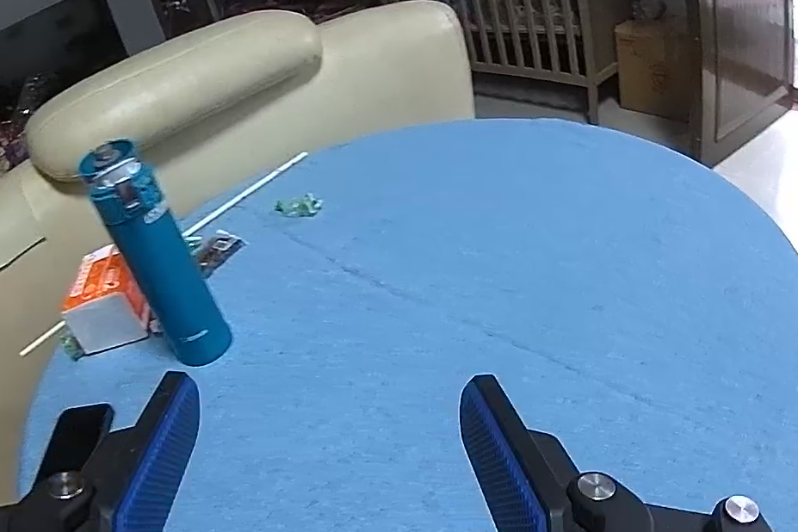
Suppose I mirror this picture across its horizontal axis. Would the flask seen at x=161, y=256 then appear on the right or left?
left

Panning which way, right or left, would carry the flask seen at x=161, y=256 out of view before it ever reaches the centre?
right

